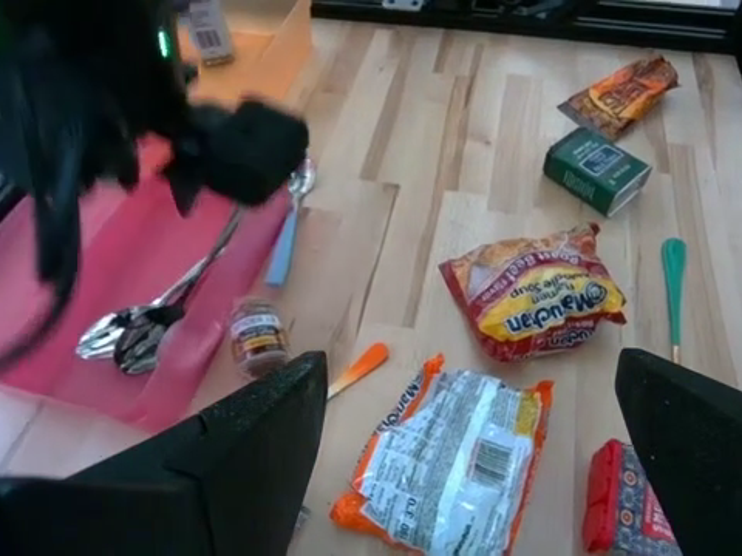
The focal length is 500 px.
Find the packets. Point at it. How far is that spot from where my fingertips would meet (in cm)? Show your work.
Where the fingertips would meet: pixel (474, 369), depth ≈ 11.0 cm
Packets: pixel (447, 462), depth ≈ 31.3 cm
Forward = object depth − fingertip depth = 31.3 − 11.0 = 20.3 cm
Right of the fingertips ≈ 0.2 cm
Down from the fingertips ≈ 9.4 cm
Total distance = √(forward² + right² + down²) = √(20.3² + 0.2² + 9.4²) = 22.4 cm
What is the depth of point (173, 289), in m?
0.424
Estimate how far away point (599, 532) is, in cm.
29.1
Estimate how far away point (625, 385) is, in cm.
10.3
